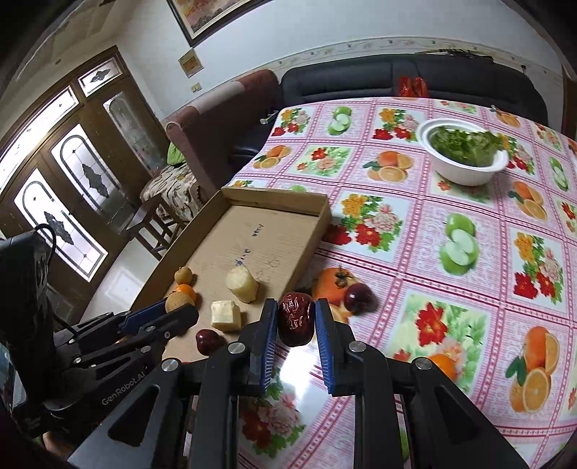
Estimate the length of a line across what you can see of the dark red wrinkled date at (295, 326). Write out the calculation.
True size: about 3.0 cm
Endpoints: (295, 346), (297, 292)
Size in the image = sqrt((297 - 295)^2 + (346 - 292)^2) = 54 px
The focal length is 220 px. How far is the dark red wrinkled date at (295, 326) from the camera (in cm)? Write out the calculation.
Distance from the camera = focal length * true size / size in the image = 220 * 3.0 / 54 = 12.2 cm
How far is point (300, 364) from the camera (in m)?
0.189
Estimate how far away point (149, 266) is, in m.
1.860
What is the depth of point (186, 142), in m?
1.082
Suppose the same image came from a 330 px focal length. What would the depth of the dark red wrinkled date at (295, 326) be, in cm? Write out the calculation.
Distance from the camera = focal length * true size / size in the image = 330 * 3.0 / 54 = 18.3 cm
